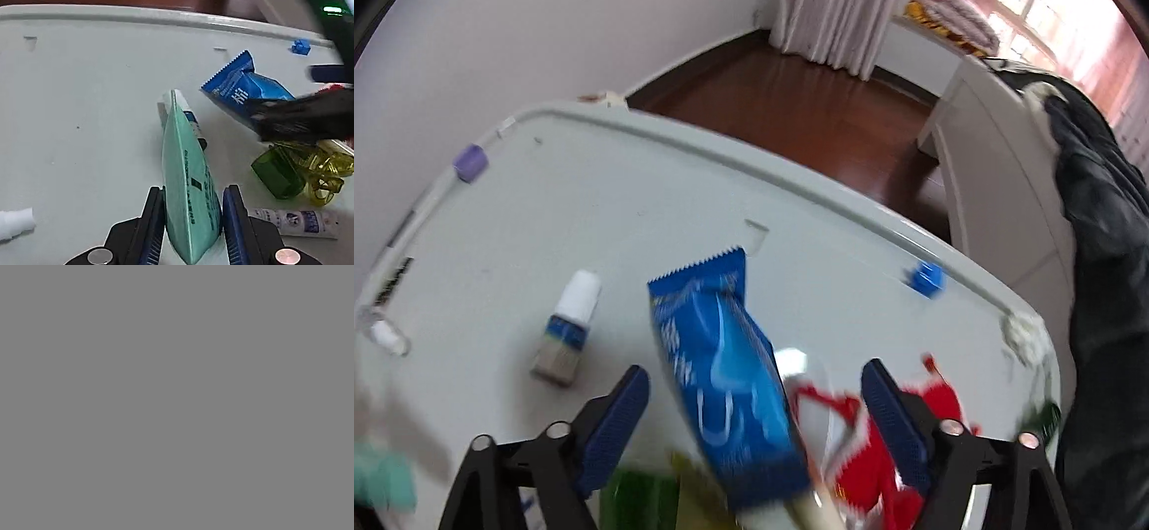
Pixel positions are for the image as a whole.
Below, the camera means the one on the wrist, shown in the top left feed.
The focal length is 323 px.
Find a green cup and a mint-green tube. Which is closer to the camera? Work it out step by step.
Green cup: at (277, 170), depth ≈ 26.8 cm
Mint-green tube: at (188, 178), depth ≈ 10.8 cm
Depths: 10.8 < 26.8
Closer: mint-green tube
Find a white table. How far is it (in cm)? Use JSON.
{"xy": [68, 94], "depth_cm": 28.8}
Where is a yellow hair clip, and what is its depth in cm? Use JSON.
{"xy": [329, 173], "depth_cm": 27.9}
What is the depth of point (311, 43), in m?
0.457
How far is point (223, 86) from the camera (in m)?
0.323
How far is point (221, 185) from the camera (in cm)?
26.7
